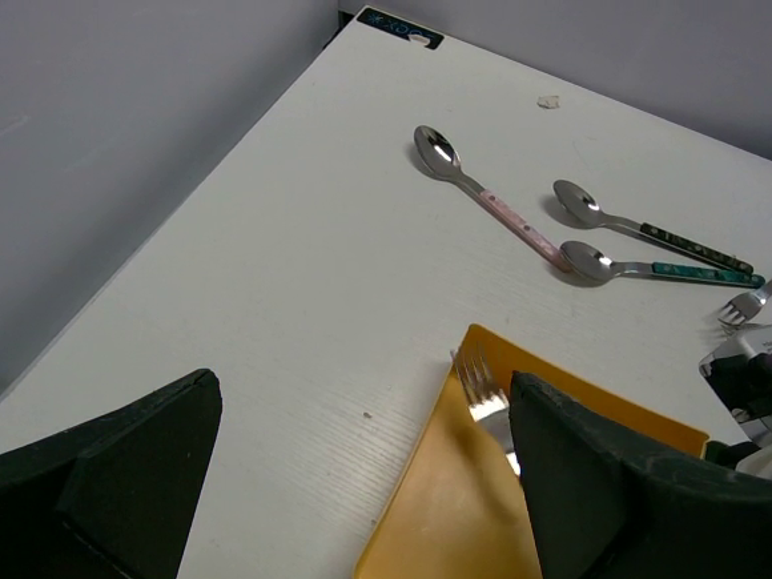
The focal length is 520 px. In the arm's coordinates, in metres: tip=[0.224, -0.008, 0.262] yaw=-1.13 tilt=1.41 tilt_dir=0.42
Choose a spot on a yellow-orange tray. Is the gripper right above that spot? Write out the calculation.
Yellow-orange tray: at (449, 562)
Spot straight below the gripper: (331, 526)
Gap right in the picture: about 0.083 m
Gap up in the picture: about -0.023 m
Picture right, in the arm's axes = (cos(yaw), sin(yaw)) = (cos(-1.13), sin(-1.13)) = (0.427, -0.904)
Picture up, in the arm's axes = (-sin(yaw), cos(yaw)) = (0.904, 0.427)
Move = gap right * picture right + gap up * picture up = 0.083 * (0.427, -0.904) + (-0.023) * (0.904, 0.427) = (0.015, -0.085) m
Target = tip + move = (0.224, -0.008) + (0.015, -0.085) = (0.239, -0.093) m
Length of the move = sqrt(0.015^2 + (-0.085)^2) = 0.086 m
Lined up (within 0.02 m)? 0.086 >= 0.02, so no
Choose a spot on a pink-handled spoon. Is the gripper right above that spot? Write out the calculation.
Pink-handled spoon: at (434, 147)
Spot straight below the gripper: (331, 526)
Gap right in the picture: about 0.082 m
Gap up in the picture: about 0.356 m
Picture right, in the arm's axes = (cos(yaw), sin(yaw)) = (cos(-1.13), sin(-1.13)) = (0.427, -0.904)
Picture up, in the arm's axes = (-sin(yaw), cos(yaw)) = (0.904, 0.427)
Move = gap right * picture right + gap up * picture up = 0.082 * (0.427, -0.904) + 0.356 * (0.904, 0.427) = (0.357, 0.078) m
Target = tip + move = (0.224, -0.008) + (0.357, 0.078) = (0.581, 0.070) m
Length of the move = sqrt(0.357^2 + 0.078^2) = 0.365 m
Lined up (within 0.02 m)? 0.365 >= 0.02, so no
